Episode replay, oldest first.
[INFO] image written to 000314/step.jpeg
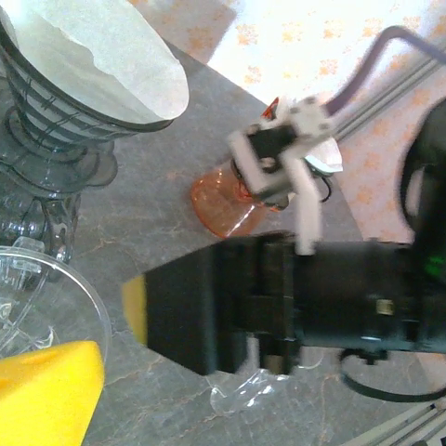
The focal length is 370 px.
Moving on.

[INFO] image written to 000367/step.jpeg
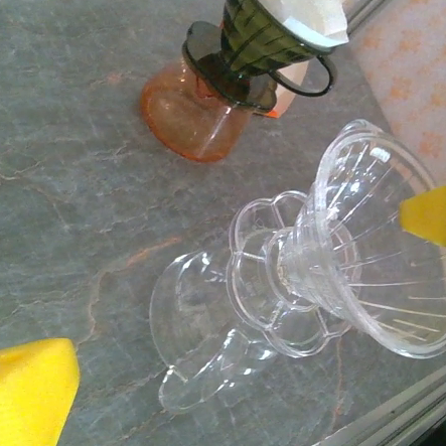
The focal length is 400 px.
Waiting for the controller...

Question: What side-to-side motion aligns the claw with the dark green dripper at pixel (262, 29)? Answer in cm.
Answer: 0.7 centimetres left

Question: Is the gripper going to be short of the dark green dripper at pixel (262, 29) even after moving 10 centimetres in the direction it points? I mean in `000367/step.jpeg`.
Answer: yes

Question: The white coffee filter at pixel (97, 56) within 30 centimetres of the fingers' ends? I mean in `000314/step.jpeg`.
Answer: yes

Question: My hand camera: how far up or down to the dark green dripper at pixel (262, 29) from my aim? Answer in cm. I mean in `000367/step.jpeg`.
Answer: 6.6 centimetres up

